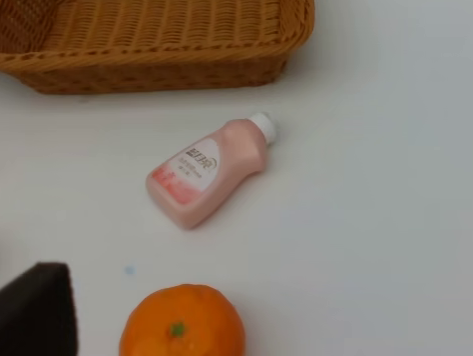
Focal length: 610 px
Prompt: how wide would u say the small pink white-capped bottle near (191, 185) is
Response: Around 4.6 centimeters across.

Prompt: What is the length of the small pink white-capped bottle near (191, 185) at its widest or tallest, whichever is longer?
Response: It's about 11.5 centimeters long.

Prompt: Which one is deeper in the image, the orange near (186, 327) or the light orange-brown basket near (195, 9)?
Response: The light orange-brown basket, by depth.

